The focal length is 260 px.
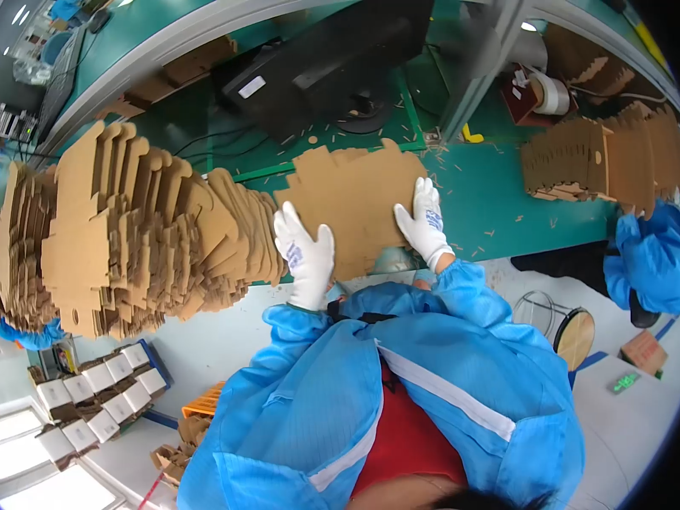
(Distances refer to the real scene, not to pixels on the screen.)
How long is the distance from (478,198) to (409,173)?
21.8 cm

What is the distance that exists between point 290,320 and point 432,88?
682mm

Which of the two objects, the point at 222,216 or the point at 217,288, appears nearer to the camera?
the point at 222,216

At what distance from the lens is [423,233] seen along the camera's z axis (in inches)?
16.91

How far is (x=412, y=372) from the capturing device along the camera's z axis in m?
0.20

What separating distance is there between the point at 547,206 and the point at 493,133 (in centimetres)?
25.2

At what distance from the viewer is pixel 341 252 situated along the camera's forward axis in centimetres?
51.5

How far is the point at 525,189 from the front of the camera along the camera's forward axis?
55.8cm

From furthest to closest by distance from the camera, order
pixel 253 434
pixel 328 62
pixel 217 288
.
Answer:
pixel 217 288 → pixel 328 62 → pixel 253 434

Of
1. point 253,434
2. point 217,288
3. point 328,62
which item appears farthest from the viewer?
point 217,288

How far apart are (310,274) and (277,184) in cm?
36.0

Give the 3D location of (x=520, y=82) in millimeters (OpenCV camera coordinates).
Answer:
(463, -411, 424)

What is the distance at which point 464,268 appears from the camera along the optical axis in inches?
15.23

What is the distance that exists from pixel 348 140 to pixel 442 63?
0.40 metres

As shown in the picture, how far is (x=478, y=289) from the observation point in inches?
14.22

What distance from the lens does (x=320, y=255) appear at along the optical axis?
1.343 feet

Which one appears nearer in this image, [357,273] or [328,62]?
[328,62]

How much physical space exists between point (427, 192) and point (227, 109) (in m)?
0.63

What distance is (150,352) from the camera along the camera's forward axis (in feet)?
5.11

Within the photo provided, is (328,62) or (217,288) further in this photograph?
(217,288)

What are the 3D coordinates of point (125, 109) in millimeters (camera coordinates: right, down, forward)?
(-794, -558, 626)

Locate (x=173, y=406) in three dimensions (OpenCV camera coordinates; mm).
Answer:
(-1348, 1305, 1606)

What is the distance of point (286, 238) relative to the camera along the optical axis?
438 millimetres
